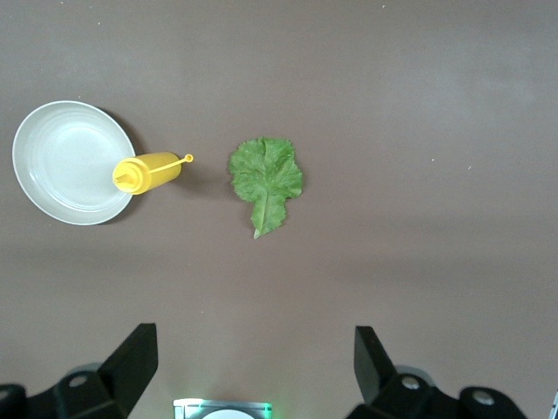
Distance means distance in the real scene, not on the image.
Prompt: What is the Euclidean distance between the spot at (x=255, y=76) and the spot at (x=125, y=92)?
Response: 20.9 cm

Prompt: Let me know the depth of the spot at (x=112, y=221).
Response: 58.5 cm

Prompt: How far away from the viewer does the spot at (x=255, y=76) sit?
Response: 52.8 cm

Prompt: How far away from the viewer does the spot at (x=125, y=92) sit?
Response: 53.4 cm

